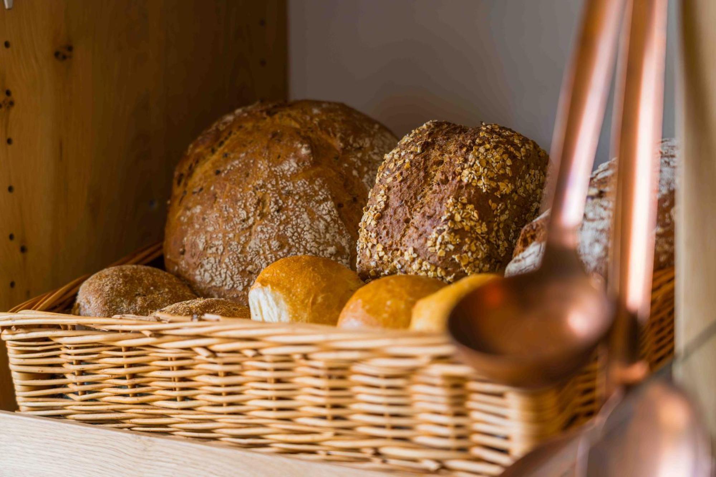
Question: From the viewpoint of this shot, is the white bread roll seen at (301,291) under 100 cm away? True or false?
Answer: True.

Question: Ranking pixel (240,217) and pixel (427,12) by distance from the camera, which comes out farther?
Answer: Pixel (427,12).

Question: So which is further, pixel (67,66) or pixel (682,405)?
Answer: Pixel (67,66).

